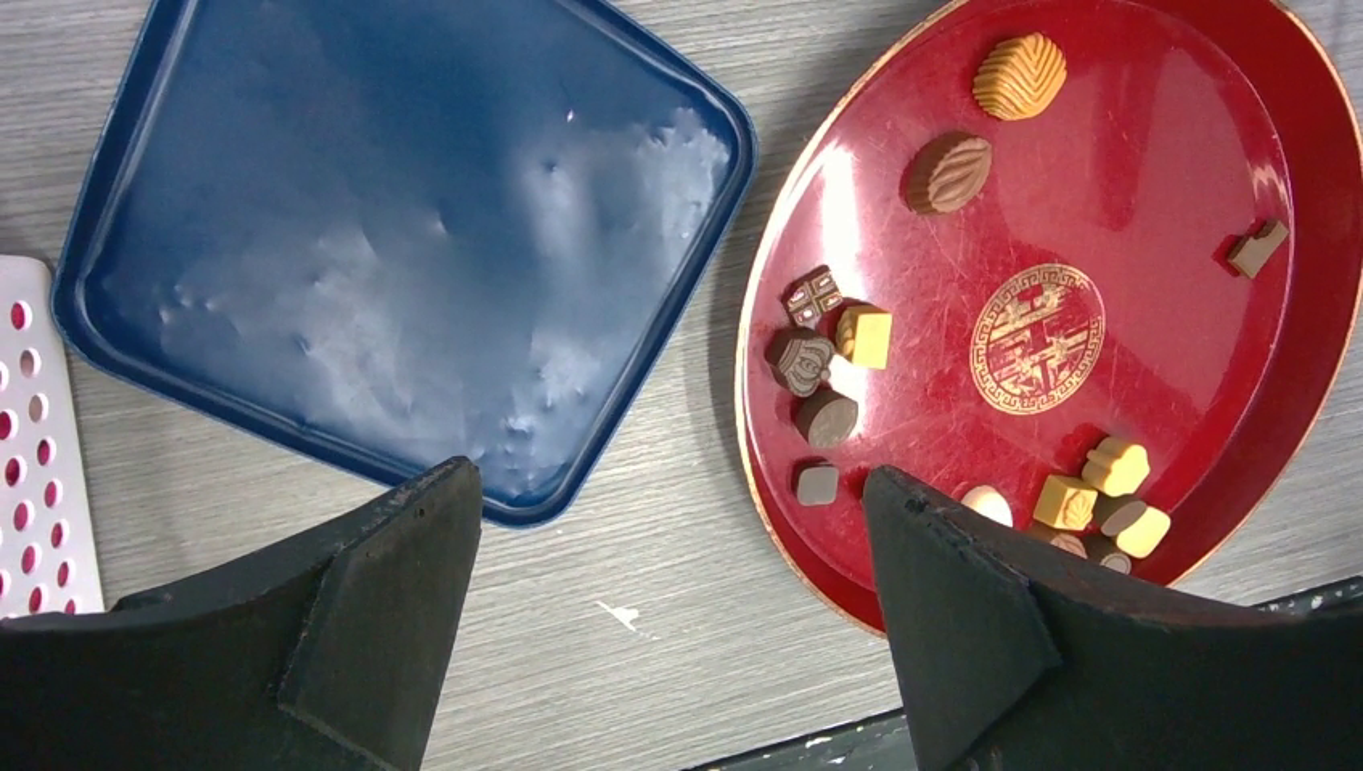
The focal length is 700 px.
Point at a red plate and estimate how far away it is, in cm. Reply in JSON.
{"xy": [1190, 143], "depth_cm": 30.3}
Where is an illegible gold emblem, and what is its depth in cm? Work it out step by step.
Position in the image: (1039, 328)
Edge pixels: (982, 395), (1092, 285)
Size in pixels = √((1092 − 982)² + (395 − 285)²) = 156 px
Actual size ≈ 7.0 cm
Distance = focal length × actual size / size in pixels = 700 × 7.0 / 156 = 31.4 cm
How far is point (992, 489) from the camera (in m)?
0.333
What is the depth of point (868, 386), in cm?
30.4
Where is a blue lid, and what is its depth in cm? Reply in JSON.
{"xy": [413, 193], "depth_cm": 24.4}
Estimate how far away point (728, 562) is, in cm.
32.1
